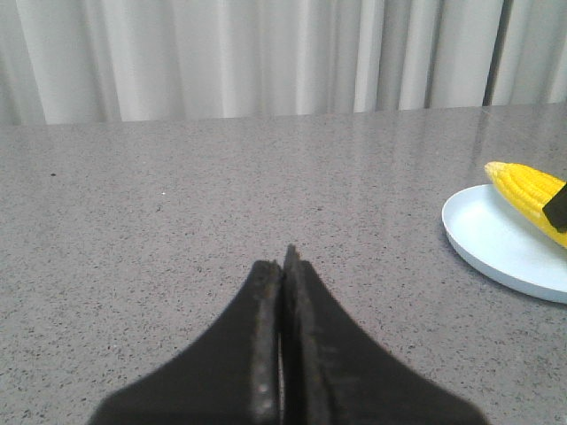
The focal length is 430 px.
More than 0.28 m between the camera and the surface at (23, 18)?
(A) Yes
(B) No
A
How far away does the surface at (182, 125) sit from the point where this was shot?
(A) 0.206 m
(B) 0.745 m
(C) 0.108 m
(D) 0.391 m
B
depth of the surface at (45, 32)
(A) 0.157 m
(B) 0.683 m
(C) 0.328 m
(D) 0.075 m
B
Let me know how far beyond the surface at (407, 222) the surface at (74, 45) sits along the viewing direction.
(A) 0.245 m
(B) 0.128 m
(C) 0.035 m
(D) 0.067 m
A
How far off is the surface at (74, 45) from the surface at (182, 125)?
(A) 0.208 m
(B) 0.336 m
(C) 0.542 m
A
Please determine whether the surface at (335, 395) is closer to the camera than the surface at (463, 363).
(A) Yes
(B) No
A
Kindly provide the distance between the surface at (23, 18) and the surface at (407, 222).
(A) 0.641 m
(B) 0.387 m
A
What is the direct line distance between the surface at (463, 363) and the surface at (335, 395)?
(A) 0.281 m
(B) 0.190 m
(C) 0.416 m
A
